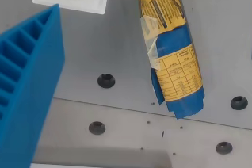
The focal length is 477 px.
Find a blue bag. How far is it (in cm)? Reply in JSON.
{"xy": [171, 52], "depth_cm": 44.3}
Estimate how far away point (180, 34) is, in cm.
43.8
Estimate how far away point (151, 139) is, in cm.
52.0
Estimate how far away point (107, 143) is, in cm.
52.2
